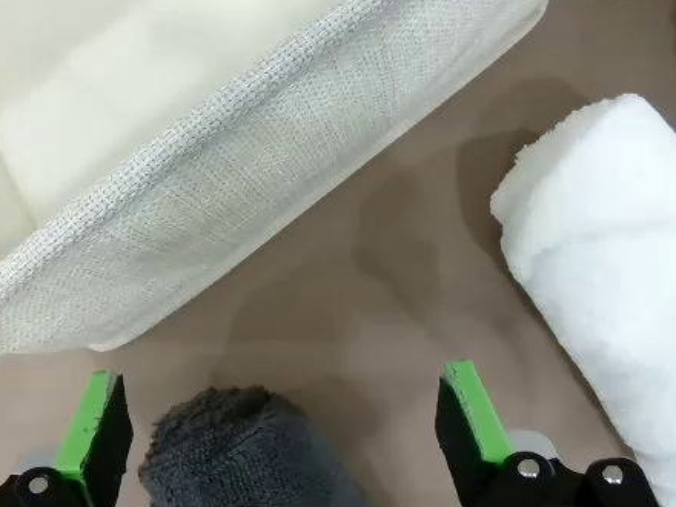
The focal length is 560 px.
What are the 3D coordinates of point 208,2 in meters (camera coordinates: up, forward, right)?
(0.121, 0.244, -0.061)

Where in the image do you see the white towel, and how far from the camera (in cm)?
(644, 292), 17.3 cm

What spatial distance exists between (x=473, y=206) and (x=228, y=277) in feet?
0.374

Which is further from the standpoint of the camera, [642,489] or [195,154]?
[195,154]

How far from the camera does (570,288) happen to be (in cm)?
18.5

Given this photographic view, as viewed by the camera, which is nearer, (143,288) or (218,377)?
(143,288)

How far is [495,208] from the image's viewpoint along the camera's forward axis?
218 millimetres

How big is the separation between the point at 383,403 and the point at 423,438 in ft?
0.082

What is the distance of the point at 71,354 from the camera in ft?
0.796

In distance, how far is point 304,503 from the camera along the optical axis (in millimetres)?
175

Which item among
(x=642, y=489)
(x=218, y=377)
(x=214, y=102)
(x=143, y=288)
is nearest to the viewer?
(x=642, y=489)

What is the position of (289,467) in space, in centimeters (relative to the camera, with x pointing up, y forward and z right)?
(-7.2, 17.8, -1.5)

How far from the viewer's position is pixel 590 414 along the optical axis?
9.39 inches

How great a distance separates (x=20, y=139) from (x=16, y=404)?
13.5 cm

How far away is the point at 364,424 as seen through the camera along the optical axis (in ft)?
0.786

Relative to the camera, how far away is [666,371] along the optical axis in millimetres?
176

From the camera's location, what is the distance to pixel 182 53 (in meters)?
0.243

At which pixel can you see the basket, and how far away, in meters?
(245, 155), 0.131 meters

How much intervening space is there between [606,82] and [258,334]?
207mm

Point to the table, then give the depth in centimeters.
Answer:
[401, 309], 24.2 centimeters
